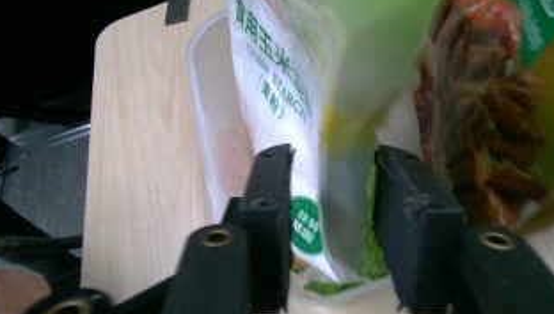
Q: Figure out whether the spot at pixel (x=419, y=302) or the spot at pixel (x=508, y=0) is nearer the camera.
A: the spot at pixel (x=419, y=302)
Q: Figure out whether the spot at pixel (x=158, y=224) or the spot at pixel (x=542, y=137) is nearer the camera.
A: the spot at pixel (x=542, y=137)
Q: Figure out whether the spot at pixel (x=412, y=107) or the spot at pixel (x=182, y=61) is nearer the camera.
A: the spot at pixel (x=412, y=107)
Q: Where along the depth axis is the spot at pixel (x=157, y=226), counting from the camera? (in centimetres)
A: approximately 25.7 centimeters
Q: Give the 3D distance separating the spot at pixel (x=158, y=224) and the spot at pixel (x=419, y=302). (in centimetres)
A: approximately 21.0 centimeters
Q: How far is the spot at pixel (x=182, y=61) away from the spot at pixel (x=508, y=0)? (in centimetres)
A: approximately 25.2 centimeters
